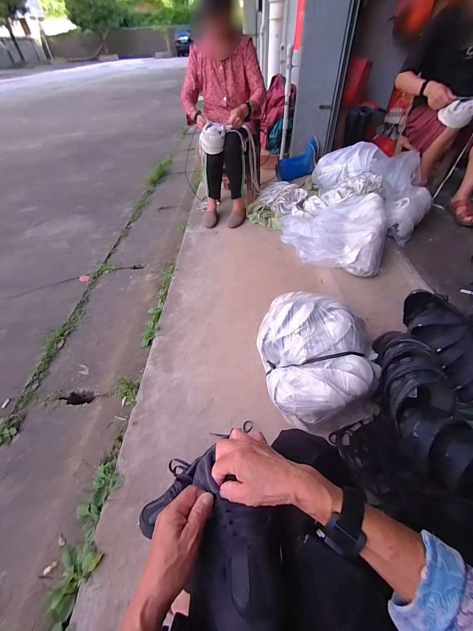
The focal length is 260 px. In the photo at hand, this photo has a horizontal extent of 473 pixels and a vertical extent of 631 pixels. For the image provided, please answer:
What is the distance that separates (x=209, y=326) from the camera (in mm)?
1058

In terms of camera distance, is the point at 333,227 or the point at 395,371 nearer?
the point at 395,371

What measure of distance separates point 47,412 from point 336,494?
0.990 meters

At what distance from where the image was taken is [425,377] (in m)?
0.604

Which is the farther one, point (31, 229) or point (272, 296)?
point (31, 229)

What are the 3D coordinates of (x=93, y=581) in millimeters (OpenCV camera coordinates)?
(-317, 590, 576)

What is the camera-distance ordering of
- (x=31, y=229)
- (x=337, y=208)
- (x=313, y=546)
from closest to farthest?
(x=313, y=546) → (x=337, y=208) → (x=31, y=229)

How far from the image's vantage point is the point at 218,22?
4.269ft

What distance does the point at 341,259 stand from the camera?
113.0 cm

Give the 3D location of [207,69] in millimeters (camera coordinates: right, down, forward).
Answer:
(-158, -1341, 1419)

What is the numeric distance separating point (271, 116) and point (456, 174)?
1.284m

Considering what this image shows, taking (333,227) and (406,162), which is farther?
(406,162)

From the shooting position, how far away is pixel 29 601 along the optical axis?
58.6 cm

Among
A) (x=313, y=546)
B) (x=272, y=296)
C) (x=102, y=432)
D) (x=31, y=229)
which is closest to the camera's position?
(x=313, y=546)

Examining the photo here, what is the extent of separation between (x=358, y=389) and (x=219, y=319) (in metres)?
0.613

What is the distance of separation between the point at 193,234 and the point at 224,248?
0.853ft

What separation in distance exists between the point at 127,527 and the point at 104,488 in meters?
0.119

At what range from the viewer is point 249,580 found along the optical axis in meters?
0.287

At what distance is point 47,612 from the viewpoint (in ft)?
1.824

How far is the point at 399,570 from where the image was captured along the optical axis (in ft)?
0.793

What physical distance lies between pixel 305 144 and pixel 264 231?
0.996m

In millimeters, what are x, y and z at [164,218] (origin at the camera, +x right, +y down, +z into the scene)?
(-526, -707, 1895)

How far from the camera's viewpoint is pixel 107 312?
3.970 ft
